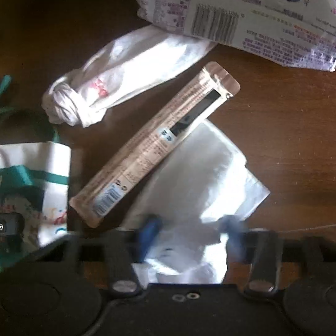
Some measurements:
What's the distance to the knotted white plastic bag at (124, 78) from the camera position?
About 13.6 centimetres.

How wide must the gripper open to fit around the brown stick pack at (155, 146)?
About 2.7 centimetres.

what depth is the brown stick pack at (155, 146) at
About 15.9 centimetres.

How far from the camera would you say the crumpled white wrapper at (208, 172) is?
About 13.3 centimetres.

distance from camera to the tote bag at (12, 156)?
About 13.9 centimetres.

